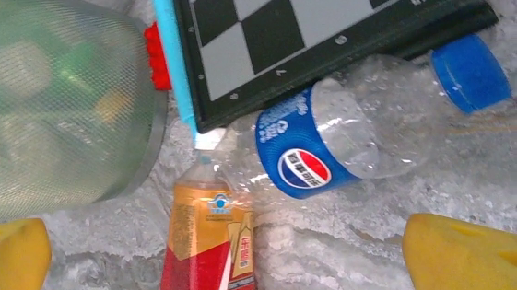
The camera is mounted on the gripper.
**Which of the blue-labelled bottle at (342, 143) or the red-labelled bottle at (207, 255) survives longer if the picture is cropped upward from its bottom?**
The blue-labelled bottle.

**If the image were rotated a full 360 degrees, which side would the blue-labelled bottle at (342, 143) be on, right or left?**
Right.

